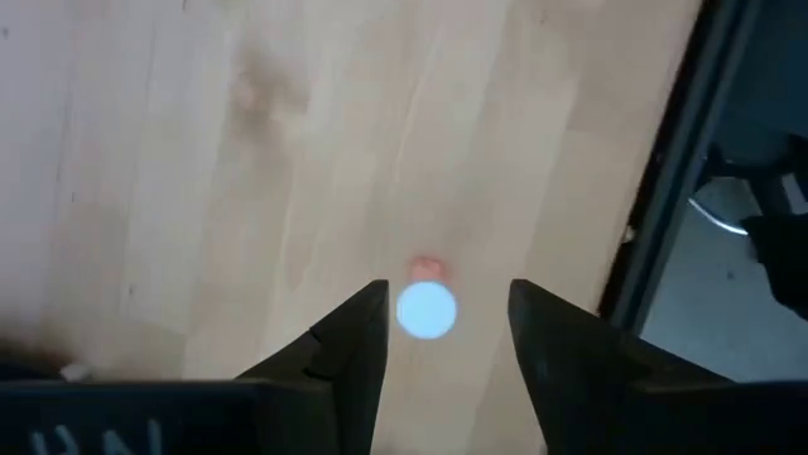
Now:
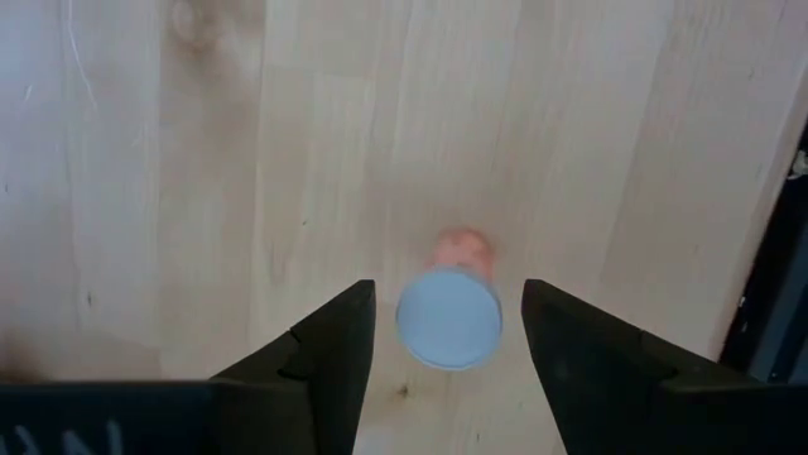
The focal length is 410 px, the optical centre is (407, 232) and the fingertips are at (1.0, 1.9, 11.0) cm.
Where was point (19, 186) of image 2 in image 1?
[86, 198]
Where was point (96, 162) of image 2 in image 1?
[159, 186]
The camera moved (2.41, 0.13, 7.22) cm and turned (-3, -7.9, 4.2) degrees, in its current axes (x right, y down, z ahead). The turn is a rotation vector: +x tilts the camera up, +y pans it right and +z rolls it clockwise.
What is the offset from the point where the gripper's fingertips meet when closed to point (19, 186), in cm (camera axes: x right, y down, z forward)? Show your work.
In image 1: (86, 198)
Lens distortion: small
Without the rotation = (86, 198) rotated by (3, 7.9, -4.2) degrees = (166, 200)
Disparity in x = 166 − 19 = 147 px
Pixels from centre = 166 − 407 = -241 px
Depth = (focal length × move right − pixels from centre × move ahead) / disparity = (410 × 2.41 − (-241) × 7.22) / 147 = (988.1 − (-1740.02)) / 147 = 2728.12 / 147 = 18.6 cm
Right of the camera ≈ -17.8 cm
Down from the camera ≈ -2.1 cm
Offset = (right, down, depth) − fingertips = (-17.8, -2.1, 18.6) − (1.0, 1.9, 11.0) = (-18.8, -4.0, 7.6) cm
If I closed now, would that point be between the fingertips? no
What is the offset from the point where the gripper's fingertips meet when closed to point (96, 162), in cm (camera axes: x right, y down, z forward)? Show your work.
In image 1: (159, 186)
Lens distortion: small
Without the rotation = (159, 186) rotated by (3, 7.9, -4.2) degrees = (226, 183)
Disparity in x = 226 − 96 = 130 px
Pixels from centre = 226 − 407 = -181 px
Depth = (focal length × move right − pixels from centre × move ahead) / disparity = (410 × 2.41 − (-181) × 7.22) / 130 = (988.1 − (-1306.82)) / 130 = 2294.92 / 130 = 17.7 cm
Right of the camera ≈ -13.6 cm
Down from the camera ≈ -3.0 cm
Offset = (right, down, depth) − fingertips = (-13.6, -3.0, 17.7) − (1.0, 1.9, 11.0) = (-14.6, -4.9, 6.7) cm
If I closed now, would that point be between the fingertips? no
